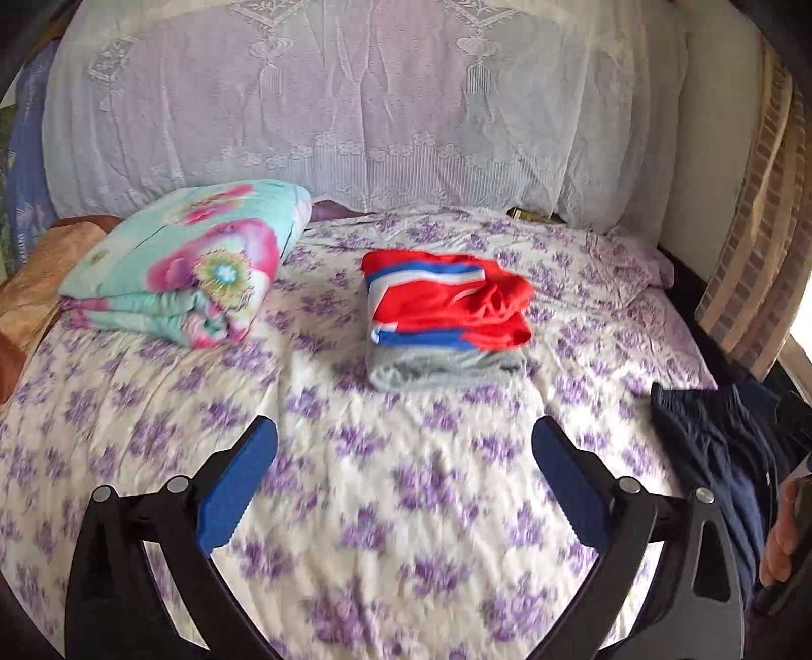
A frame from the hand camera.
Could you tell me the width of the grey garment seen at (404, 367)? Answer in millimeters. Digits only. 52
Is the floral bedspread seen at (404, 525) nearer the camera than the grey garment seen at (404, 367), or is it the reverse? floral bedspread
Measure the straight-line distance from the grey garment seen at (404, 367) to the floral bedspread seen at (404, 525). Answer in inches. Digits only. 7.6
